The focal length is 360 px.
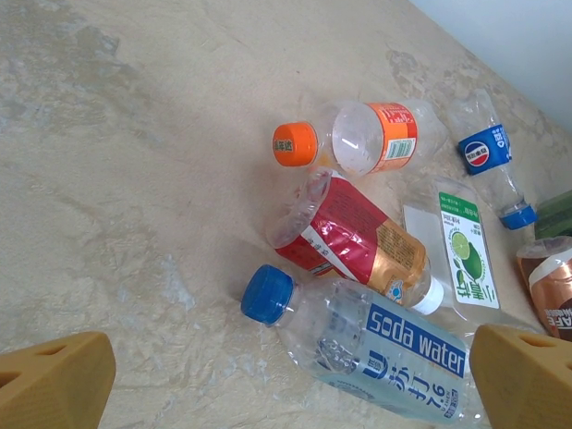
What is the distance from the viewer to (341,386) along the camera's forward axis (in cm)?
21.9

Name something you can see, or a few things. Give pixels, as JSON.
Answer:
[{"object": "blue-capped soda-water bottle", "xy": [382, 349]}]

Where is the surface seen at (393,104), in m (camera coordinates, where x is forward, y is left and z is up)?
(0.290, -0.087, 0.088)

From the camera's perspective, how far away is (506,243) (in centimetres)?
40.0

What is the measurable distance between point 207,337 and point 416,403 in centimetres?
12.6

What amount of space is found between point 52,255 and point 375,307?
181 millimetres

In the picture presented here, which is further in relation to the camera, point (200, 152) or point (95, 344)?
point (200, 152)

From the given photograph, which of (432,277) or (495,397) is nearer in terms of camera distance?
(495,397)

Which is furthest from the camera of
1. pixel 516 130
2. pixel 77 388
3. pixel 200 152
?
pixel 516 130

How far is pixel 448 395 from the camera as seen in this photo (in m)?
0.210

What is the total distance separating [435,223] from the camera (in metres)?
0.293

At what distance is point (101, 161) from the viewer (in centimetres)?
21.8

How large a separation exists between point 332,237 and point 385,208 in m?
0.130

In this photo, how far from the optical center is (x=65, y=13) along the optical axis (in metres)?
0.240

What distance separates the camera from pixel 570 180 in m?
0.548

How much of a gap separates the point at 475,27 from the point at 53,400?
644mm

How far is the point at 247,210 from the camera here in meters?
0.255

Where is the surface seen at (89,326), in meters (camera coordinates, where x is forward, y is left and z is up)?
(0.185, 0.102, -0.058)
